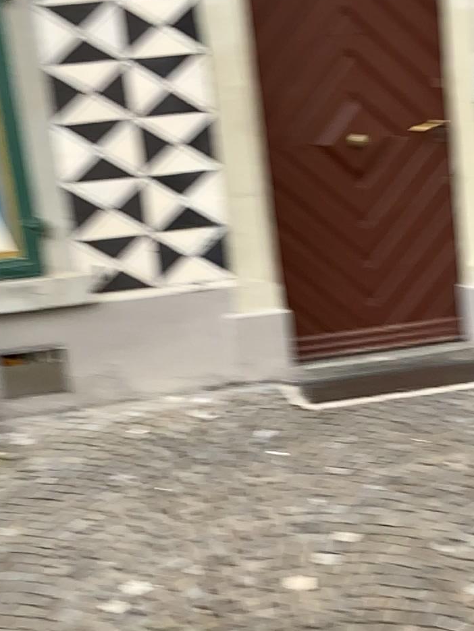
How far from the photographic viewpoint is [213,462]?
450cm

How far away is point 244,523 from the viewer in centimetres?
381

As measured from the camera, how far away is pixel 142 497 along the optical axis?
4.22 meters

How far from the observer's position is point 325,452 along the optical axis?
14.5 ft

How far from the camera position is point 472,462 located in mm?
4061

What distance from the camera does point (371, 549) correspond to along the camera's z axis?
3.44 metres

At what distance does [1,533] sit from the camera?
13.4 feet
